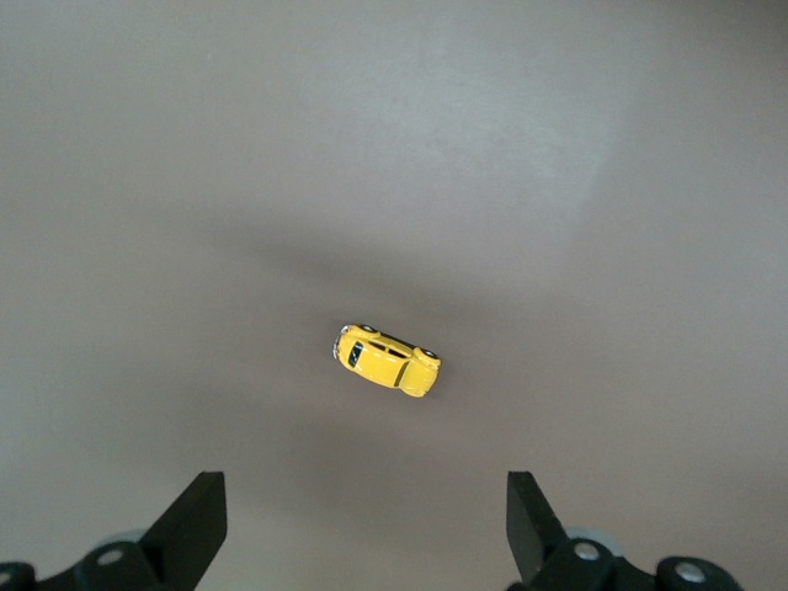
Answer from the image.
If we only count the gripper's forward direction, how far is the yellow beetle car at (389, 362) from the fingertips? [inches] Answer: 11.9 inches.
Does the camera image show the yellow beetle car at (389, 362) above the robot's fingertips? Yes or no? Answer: Yes.
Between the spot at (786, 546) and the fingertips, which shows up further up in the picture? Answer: The fingertips.
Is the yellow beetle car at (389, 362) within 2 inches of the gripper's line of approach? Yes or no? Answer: Yes.
